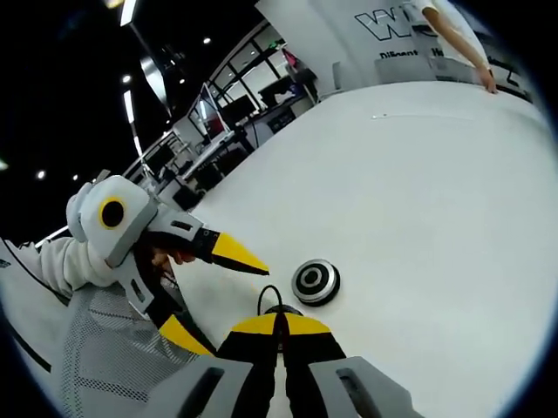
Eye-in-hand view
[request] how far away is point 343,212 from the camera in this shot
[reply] Roughly 8.5 inches.
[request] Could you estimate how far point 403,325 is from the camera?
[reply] Roughly 4.0 inches.
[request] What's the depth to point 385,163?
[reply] Roughly 9.3 inches.
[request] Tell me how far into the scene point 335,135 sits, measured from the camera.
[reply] Roughly 15.5 inches.
